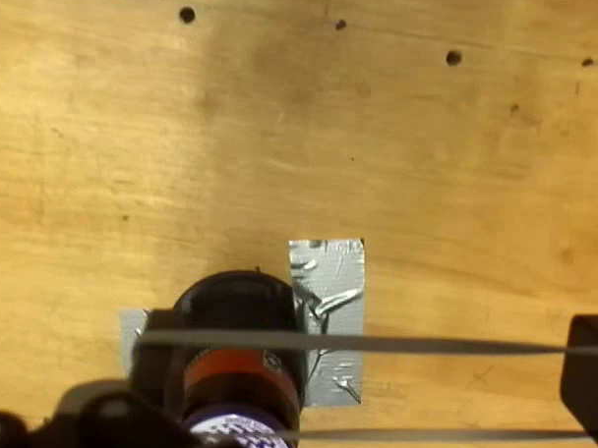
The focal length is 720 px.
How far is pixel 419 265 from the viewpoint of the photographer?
18.91 inches

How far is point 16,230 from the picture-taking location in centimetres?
46.2

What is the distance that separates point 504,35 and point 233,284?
0.221 m

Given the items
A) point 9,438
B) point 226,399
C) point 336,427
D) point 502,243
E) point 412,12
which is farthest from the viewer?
point 336,427

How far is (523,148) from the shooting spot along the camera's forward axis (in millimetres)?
457

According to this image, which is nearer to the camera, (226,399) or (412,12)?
(226,399)

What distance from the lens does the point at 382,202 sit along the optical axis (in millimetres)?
465

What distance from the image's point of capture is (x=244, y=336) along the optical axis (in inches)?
16.31

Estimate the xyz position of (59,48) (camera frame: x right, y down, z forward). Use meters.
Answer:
(-0.145, -0.106, 0.427)

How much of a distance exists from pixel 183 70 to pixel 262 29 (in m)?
0.053

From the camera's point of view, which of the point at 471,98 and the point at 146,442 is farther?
the point at 471,98

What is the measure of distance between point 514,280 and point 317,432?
0.173 m

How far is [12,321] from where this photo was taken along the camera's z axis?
485 mm

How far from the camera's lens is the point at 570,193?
1.533 ft

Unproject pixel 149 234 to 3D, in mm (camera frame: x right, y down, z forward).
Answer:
(-99, 7, 467)

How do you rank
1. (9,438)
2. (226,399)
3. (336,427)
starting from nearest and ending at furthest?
(9,438), (226,399), (336,427)

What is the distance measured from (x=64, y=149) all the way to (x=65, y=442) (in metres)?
0.362

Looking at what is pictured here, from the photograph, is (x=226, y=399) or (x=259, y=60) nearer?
(x=226, y=399)

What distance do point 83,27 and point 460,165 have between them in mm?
245

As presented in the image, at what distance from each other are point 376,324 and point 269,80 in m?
0.180

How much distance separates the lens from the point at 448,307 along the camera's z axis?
19.34 inches

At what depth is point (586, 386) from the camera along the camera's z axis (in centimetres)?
15.6

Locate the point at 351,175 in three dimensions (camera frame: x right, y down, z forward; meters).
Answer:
(0.032, -0.031, 0.458)
